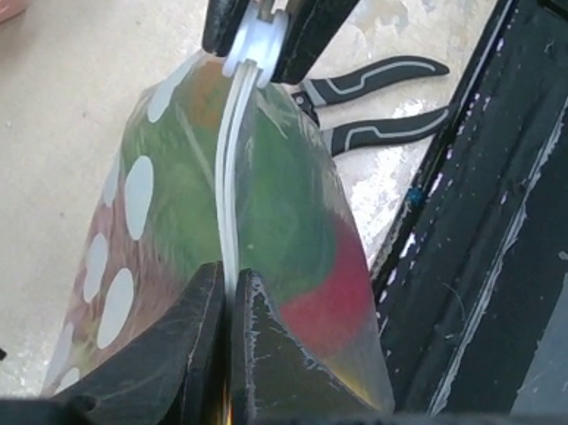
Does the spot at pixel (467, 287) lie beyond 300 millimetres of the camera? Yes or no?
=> Yes.
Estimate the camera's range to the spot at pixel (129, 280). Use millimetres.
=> About 213 millimetres from the camera.
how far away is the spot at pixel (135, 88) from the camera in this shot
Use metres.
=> It's 0.388 metres away.
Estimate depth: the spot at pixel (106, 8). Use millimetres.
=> Maybe 387 millimetres.
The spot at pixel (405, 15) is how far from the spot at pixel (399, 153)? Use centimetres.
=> About 9.7 centimetres.
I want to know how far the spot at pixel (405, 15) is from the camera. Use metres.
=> Around 0.433 metres.
